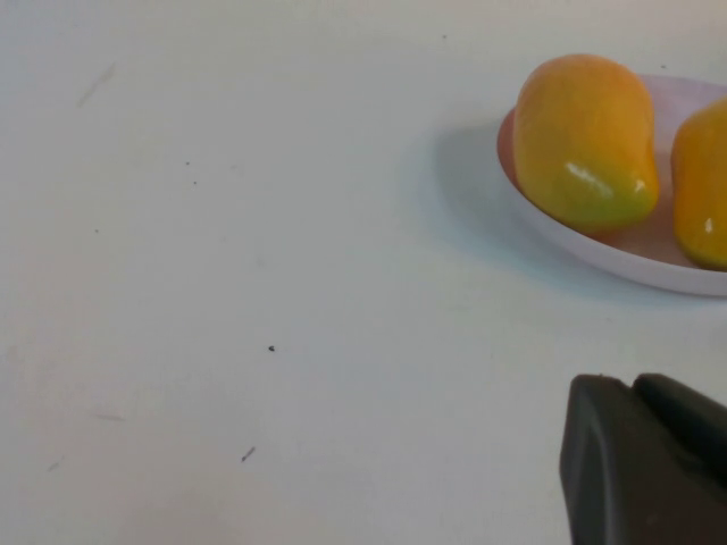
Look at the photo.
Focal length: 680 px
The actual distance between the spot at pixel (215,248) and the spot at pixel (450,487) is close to 0.166 meters.
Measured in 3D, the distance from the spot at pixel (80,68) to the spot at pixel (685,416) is 0.476 meters.
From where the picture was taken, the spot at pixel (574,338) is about 0.289 meters away.
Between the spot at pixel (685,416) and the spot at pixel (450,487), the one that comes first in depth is the spot at pixel (685,416).
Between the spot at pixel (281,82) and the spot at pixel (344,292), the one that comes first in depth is the spot at pixel (344,292).
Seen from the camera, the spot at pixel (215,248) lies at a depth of 0.336 meters.
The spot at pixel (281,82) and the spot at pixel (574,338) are 0.269 meters apart.
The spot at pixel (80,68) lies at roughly 0.474 meters from the camera.
